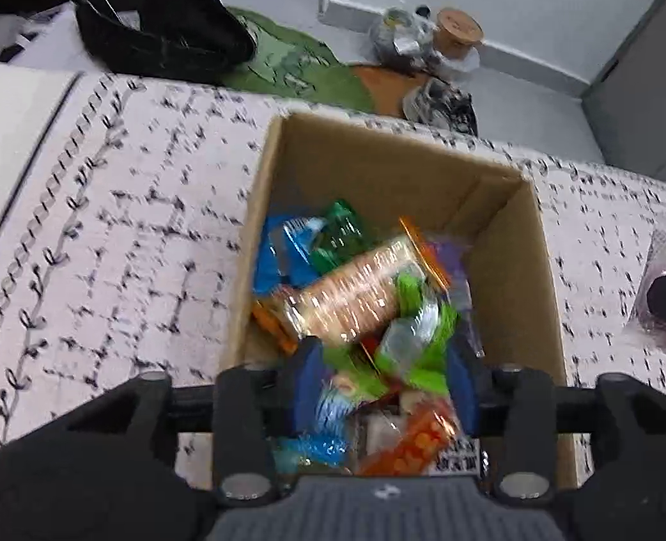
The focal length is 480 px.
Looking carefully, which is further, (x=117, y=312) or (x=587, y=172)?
(x=587, y=172)

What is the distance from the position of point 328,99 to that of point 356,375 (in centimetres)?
93.3

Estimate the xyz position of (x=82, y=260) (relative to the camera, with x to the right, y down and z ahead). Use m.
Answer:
(-0.159, -0.004, 0.271)

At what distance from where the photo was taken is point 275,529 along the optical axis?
5.5 cm

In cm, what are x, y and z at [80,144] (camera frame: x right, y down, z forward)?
(-19.0, -8.9, 30.9)

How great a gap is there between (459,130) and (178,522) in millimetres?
1037

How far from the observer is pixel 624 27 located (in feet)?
3.724

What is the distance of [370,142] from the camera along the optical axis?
0.839ft

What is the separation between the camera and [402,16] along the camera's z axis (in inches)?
42.24

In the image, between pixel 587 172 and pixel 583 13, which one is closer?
pixel 587 172

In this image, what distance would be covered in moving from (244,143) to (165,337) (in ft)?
0.518

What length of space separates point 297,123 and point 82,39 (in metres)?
0.782

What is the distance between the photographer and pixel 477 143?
399 mm

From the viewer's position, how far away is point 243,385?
9.4cm

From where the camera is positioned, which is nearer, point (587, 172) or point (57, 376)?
point (57, 376)

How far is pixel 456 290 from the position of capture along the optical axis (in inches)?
10.87

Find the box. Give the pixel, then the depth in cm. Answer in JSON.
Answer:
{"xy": [507, 215], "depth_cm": 28.1}

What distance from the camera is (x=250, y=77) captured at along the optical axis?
102.6cm
